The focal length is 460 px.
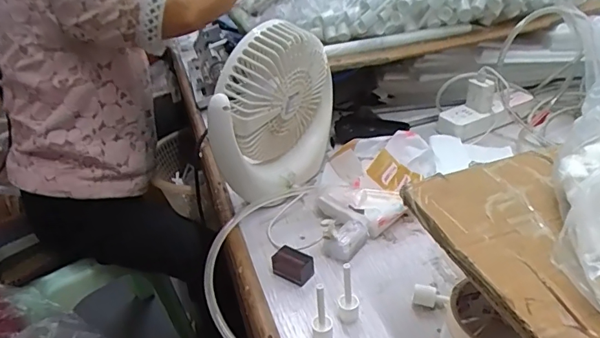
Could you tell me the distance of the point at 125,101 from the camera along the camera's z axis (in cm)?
89.1

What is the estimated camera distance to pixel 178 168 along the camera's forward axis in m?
1.18

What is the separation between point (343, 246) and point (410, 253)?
3.03 inches

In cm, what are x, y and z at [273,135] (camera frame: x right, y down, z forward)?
(-3.3, -4.1, 56.8)

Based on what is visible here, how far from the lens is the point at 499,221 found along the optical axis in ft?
1.06

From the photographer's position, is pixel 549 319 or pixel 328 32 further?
pixel 328 32

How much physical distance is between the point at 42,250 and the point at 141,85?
0.40 meters

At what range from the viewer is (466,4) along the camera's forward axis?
712 mm

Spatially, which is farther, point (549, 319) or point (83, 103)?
point (83, 103)

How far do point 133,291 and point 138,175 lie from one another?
0.64m

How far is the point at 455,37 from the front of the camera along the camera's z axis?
2.433ft

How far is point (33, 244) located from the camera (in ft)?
3.18

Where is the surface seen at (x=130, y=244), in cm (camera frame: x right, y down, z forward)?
(-34.0, 15.1, 93.1)

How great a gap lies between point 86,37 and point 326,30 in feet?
1.31

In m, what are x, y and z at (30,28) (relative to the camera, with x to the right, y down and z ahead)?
(-0.444, -0.231, 0.763)

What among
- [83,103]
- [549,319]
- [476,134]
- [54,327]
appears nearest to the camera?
[549,319]

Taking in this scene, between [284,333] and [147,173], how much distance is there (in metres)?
0.63

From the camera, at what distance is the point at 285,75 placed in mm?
532

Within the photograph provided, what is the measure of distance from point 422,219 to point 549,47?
60.4cm

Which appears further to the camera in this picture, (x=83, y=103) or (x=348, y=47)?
(x=83, y=103)

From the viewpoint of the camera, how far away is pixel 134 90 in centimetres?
91.5

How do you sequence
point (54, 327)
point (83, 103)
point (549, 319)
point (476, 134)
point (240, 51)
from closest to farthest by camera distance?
point (549, 319) < point (240, 51) < point (476, 134) < point (54, 327) < point (83, 103)

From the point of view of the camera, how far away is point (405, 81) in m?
0.85
